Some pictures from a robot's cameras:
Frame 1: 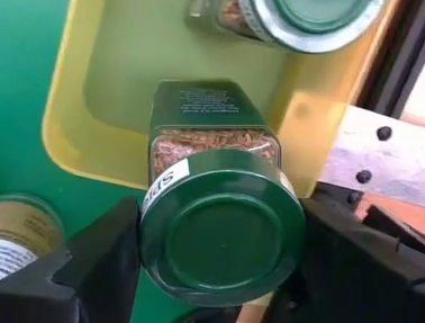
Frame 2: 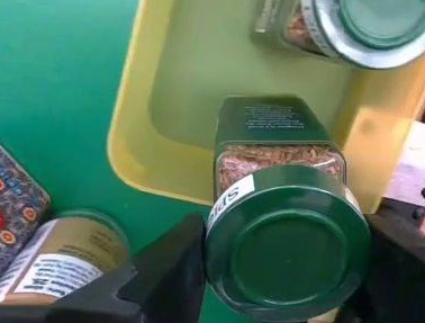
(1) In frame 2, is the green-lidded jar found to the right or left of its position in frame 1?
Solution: right
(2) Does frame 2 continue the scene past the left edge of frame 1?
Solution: yes
